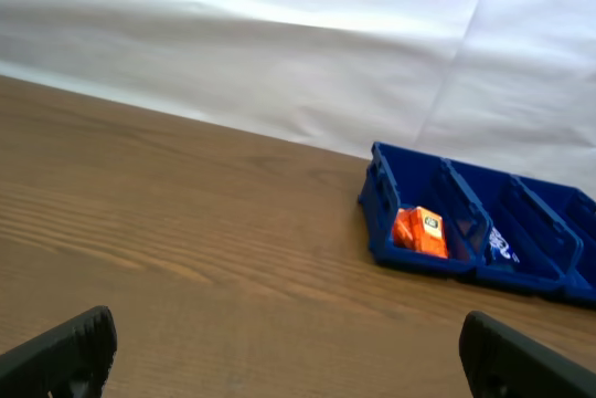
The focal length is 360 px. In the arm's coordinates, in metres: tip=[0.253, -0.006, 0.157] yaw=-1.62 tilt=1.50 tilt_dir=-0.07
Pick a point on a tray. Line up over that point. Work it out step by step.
Tray: at (553, 275)
Spot straight below the gripper: below the picture
Offset right in the picture ≈ 0.305 m
Offset up in the picture ≈ 0.231 m
Picture right, in the arm's axes = (cos(yaw), sin(yaw)) = (cos(-1.62), sin(-1.62)) = (-0.049, -0.999)
Picture up, in the arm's axes = (-sin(yaw), cos(yaw)) = (0.999, -0.049)
Move = offset right × picture right + offset up × picture up = 0.305 × (-0.049, -0.999) + 0.231 × (0.999, -0.049) = (0.216, -0.316) m
Goal = tip + move = (0.253, -0.006) + (0.216, -0.316) = (0.469, -0.322) m
Length of the move = √(0.216² + (-0.316)²) = 0.383 m
Lined up already (within 0.02 m)? 0.383 ≥ 0.02, so no
